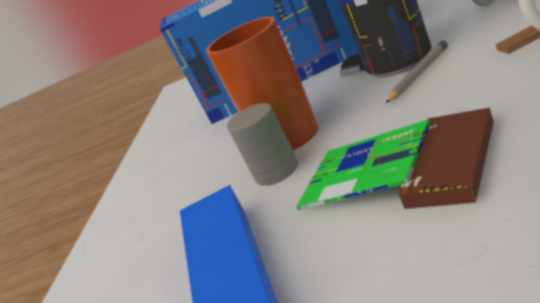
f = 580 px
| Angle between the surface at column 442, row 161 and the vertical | 90° |
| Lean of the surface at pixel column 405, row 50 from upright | 0° |
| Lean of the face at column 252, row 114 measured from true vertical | 90° |
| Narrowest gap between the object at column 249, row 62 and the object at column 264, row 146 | 0.6 centimeters |
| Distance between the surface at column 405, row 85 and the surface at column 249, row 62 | 13.9 centimeters |
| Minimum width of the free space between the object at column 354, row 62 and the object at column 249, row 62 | 7.8 centimeters |
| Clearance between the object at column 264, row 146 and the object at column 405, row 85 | 9.0 centimeters |
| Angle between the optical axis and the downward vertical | 66° |
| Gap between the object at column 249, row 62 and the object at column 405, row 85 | 6.3 centimeters |
